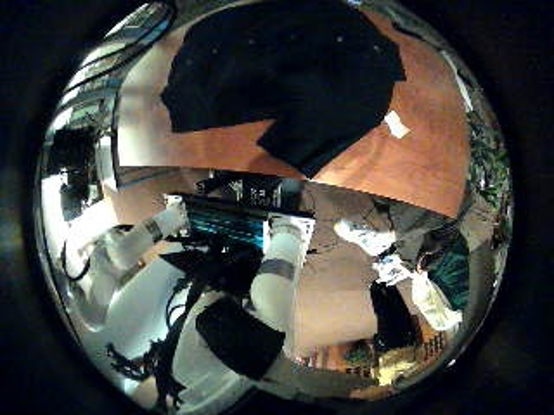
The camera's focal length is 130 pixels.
[request] I'd like to know which is nearer the camera: the point at (205, 218) or the point at (352, 291).
[reply] It looks like the point at (205, 218) is nearer.
[request] what depth is the point at (374, 287) at
[reply] Somewhere near 1.134 m.
[request] Measured from the camera, is the point at (215, 227) farther than the point at (309, 191)?
[reply] No
[request] In terms of distance from the camera, does the point at (225, 229) exceed the point at (302, 298)?
[reply] No
[request] what's the real distance the point at (352, 291) to the point at (205, 218)
[reply] Just about 1.843 m.
